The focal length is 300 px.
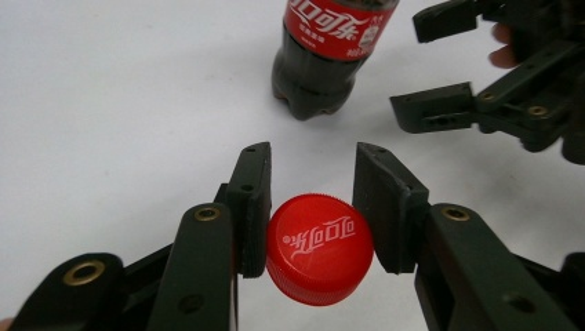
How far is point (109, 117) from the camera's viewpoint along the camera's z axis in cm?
19.5

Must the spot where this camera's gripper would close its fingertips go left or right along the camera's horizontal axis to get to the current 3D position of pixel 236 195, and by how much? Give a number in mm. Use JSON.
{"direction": "left", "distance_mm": 24}

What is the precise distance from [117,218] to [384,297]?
0.530ft

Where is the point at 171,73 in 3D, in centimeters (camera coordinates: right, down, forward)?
(-9.0, -6.9, 22.3)

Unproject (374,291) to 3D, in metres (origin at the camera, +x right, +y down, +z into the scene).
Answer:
(0.049, 0.076, 0.180)

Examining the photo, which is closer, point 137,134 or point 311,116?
point 137,134

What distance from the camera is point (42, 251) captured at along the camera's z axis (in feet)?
0.499

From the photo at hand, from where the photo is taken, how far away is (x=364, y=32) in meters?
0.169

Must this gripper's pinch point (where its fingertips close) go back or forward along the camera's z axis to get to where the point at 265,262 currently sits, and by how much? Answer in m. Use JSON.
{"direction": "back", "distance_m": 0.027}

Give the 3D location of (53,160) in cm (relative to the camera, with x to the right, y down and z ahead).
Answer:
(-14.1, -0.3, 17.4)

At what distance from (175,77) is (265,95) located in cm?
6.7

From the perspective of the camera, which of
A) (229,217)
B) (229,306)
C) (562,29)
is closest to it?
(229,306)

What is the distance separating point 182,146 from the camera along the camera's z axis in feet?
0.646

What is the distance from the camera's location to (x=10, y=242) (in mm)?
151

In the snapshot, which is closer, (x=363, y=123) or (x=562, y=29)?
(x=562, y=29)

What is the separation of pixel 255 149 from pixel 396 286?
0.449 feet

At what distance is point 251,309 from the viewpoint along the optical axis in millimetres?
160

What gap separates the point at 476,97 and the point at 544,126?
0.102ft

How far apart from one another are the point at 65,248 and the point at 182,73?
13.7cm

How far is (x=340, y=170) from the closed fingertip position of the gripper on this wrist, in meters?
0.105

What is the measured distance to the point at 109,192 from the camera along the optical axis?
0.568 feet

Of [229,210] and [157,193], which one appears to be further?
[157,193]

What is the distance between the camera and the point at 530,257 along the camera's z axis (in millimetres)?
217

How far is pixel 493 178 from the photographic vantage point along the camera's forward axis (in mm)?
245

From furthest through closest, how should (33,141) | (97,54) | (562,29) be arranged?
(97,54), (33,141), (562,29)

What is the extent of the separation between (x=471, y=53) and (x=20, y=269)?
0.413m

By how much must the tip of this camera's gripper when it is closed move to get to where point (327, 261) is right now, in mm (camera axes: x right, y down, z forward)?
(0, 19, -31)
